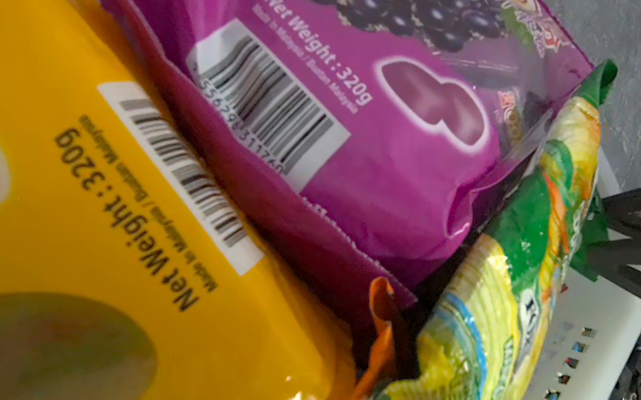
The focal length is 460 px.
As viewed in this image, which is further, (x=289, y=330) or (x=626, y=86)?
(x=626, y=86)

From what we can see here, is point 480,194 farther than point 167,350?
Yes

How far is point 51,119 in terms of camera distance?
106mm

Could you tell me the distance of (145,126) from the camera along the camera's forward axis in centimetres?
11.0

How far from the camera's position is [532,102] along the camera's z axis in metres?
0.158

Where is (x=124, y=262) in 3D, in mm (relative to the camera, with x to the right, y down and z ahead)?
(-39, 12, 106)

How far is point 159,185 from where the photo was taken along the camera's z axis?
10.8 centimetres

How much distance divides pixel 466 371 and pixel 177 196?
0.078m

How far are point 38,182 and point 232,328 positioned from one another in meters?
0.046

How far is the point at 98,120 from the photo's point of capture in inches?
4.21

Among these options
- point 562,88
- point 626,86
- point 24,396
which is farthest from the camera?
point 626,86

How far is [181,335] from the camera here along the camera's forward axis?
0.106 meters

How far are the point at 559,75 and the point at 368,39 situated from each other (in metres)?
0.088

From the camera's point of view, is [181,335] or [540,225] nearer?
[181,335]

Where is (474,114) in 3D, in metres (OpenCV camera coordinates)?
(0.050, -0.026, 0.141)

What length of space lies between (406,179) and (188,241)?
2.17 inches

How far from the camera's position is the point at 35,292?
0.342 ft

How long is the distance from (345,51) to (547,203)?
0.075 m

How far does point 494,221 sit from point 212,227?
0.248ft

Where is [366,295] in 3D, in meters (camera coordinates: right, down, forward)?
(0.014, 0.024, 0.125)

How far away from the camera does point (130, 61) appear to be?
12.3 cm

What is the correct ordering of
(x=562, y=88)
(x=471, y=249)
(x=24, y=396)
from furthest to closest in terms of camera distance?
(x=562, y=88), (x=471, y=249), (x=24, y=396)

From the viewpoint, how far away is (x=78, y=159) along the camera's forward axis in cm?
10.6
